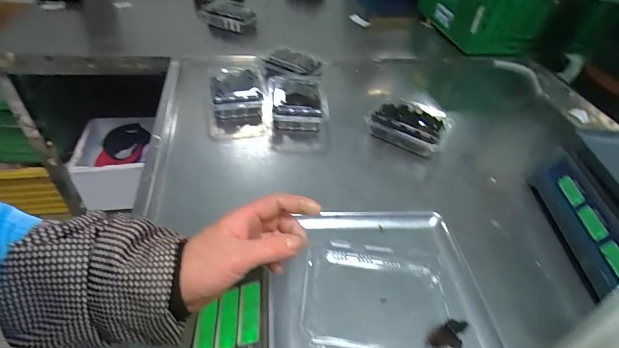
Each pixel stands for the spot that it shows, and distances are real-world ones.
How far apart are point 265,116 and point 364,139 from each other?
0.839 ft

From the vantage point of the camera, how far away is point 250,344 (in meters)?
0.38

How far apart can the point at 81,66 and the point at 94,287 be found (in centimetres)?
102.8

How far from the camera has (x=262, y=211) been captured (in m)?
0.32

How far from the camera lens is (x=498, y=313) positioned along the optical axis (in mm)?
503

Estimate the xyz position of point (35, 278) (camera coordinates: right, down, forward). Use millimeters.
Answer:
(-193, 74, 245)

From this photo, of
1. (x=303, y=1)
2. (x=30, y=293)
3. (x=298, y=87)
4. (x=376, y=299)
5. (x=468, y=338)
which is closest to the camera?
(x=30, y=293)

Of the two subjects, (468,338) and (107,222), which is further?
(468,338)

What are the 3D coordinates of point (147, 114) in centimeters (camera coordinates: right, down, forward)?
(-73.6, -26.8, 157.6)

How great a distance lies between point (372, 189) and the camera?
0.73 metres

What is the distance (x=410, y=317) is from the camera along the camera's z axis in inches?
15.13

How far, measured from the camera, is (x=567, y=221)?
59.9cm

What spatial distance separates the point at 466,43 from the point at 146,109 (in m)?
1.34

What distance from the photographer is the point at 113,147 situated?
1.52 m

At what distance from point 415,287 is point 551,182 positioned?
0.42m

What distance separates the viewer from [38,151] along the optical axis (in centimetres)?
129.3

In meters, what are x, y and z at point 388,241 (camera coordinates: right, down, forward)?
(0.102, 0.087, 0.452)

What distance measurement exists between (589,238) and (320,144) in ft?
1.69

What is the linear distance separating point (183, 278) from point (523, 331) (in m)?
0.49

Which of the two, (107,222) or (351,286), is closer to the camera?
(107,222)

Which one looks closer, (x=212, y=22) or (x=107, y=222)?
(x=107, y=222)

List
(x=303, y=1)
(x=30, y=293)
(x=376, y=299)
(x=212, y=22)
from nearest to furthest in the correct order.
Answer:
(x=30, y=293) → (x=376, y=299) → (x=212, y=22) → (x=303, y=1)

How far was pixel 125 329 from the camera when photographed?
263 millimetres
